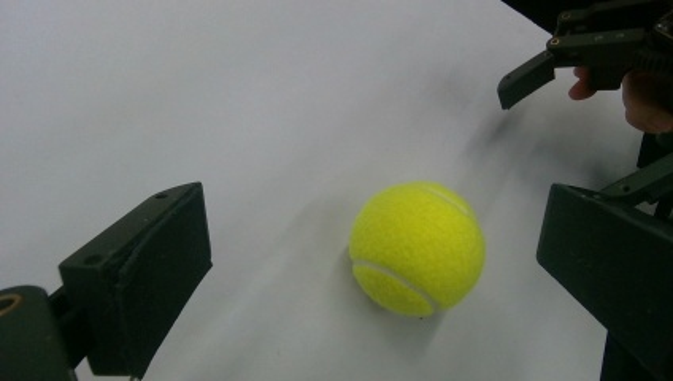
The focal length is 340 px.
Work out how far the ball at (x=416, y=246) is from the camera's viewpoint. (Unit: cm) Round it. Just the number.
14
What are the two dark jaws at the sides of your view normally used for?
Gripping and holding objects.
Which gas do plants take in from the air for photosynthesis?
Carbon dioxide.
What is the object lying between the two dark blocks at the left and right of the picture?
It is a yellow tennis ball.
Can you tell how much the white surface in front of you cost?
No, I can't tell its price.
